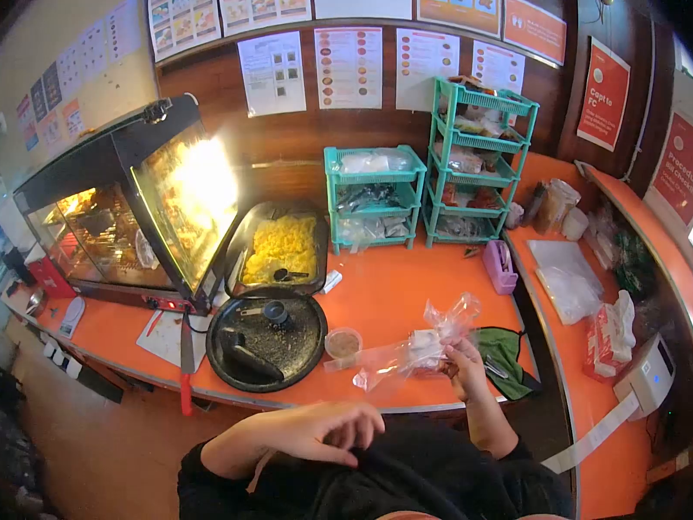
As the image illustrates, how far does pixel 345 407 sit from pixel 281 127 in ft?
2.97

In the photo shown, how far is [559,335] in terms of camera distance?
0.60 meters

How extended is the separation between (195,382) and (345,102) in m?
1.00

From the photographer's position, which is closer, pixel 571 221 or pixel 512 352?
pixel 512 352

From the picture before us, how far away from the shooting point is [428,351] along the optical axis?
622 mm

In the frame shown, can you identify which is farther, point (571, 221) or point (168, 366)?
point (571, 221)

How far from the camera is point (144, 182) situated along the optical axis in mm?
464

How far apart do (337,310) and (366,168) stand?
0.46 metres

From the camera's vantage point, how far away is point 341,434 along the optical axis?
28.0 centimetres

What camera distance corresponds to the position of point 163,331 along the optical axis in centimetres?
71.8

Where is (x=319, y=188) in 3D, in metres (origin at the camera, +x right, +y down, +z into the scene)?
(-0.111, -0.298, 1.075)

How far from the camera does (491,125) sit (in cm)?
64.5

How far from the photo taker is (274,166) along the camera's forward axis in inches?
39.12

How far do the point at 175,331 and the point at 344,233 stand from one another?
26.63 inches

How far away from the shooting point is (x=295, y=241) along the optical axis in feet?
3.19

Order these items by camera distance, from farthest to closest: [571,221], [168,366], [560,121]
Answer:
[571,221] > [560,121] > [168,366]

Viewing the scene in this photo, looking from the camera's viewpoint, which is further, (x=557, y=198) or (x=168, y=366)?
(x=557, y=198)

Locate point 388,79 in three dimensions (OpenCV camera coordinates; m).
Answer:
(0.141, -0.596, 0.726)

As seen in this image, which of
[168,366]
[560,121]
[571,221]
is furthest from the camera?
[571,221]

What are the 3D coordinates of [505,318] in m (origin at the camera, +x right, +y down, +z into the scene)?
(0.517, 0.186, 0.738)

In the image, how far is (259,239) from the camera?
98.9cm

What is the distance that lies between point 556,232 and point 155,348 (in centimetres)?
158.3

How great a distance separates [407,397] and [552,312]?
530 mm
